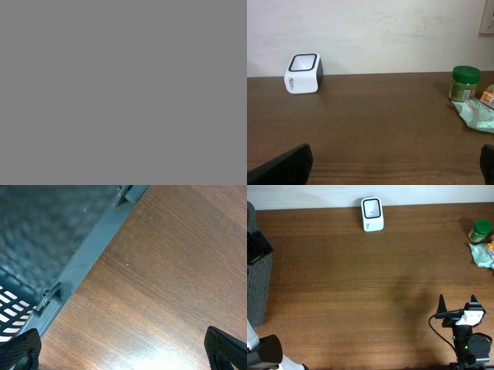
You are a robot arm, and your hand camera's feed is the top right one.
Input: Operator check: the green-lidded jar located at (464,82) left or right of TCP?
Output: right
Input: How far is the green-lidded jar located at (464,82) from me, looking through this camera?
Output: 40.6 centimeters
